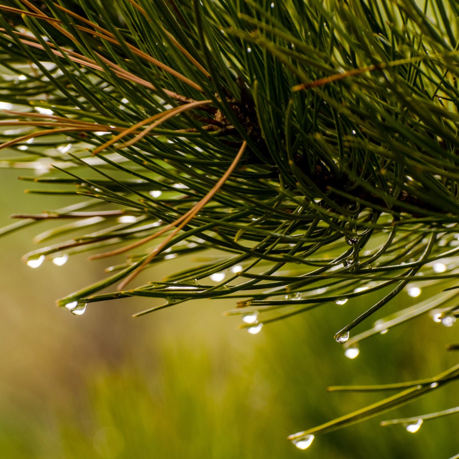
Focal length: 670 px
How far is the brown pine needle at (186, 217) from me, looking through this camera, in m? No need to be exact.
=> 0.23 m
